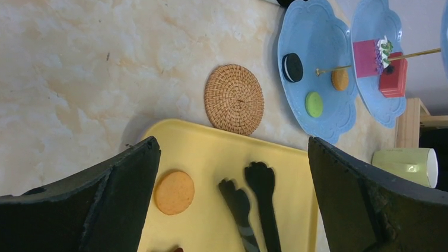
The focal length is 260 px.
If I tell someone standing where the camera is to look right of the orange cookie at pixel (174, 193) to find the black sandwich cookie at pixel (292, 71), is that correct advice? yes
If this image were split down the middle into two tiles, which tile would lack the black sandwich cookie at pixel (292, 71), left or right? left
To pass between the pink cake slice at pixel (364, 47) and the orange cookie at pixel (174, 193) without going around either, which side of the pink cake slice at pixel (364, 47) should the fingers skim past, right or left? left
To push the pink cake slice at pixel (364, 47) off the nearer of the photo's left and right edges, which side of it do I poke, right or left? left
